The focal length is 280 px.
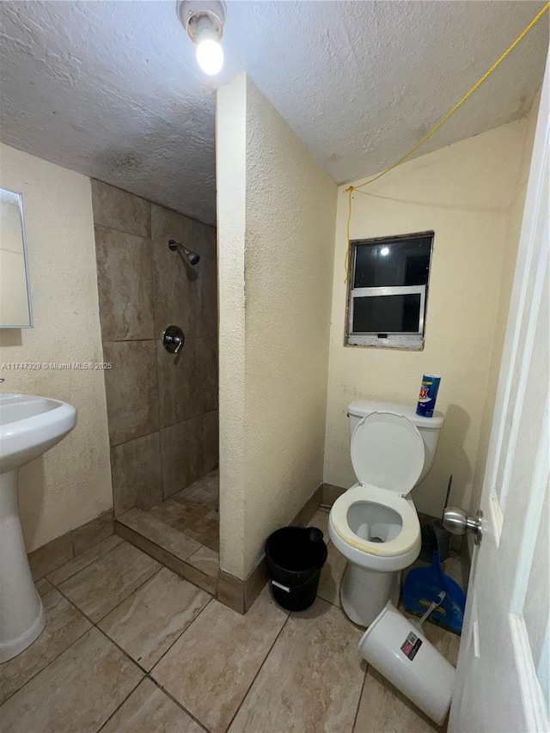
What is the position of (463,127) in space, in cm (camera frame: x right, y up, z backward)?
(85, 107, -125)

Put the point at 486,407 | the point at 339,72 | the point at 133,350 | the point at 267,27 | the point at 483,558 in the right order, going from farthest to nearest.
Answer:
the point at 133,350 → the point at 486,407 → the point at 339,72 → the point at 267,27 → the point at 483,558

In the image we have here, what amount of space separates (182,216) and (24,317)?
1.18m

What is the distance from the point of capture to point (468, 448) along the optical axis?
1496 millimetres

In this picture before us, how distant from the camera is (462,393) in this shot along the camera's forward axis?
149 centimetres

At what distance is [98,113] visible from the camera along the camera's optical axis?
1038 mm

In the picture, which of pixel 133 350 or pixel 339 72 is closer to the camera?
pixel 339 72

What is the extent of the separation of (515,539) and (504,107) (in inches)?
63.7

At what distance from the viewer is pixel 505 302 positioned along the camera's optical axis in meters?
1.17

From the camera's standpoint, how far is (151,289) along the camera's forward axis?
1.76 metres

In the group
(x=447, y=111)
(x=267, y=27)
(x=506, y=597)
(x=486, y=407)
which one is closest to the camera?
(x=506, y=597)

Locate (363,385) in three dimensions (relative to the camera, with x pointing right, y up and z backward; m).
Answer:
(0.56, -0.12, -1.76)

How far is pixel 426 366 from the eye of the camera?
5.13 ft

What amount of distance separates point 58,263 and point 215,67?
3.67 feet

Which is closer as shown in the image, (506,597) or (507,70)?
(506,597)

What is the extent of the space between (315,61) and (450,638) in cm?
218

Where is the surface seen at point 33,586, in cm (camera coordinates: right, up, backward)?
(-98, -89, -113)

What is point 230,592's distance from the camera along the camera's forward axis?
1.24 metres

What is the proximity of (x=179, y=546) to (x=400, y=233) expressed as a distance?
2073mm

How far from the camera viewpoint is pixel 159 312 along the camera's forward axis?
182 centimetres

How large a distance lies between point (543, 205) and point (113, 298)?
5.76ft

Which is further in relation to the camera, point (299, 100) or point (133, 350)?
point (133, 350)

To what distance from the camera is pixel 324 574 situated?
1419 millimetres
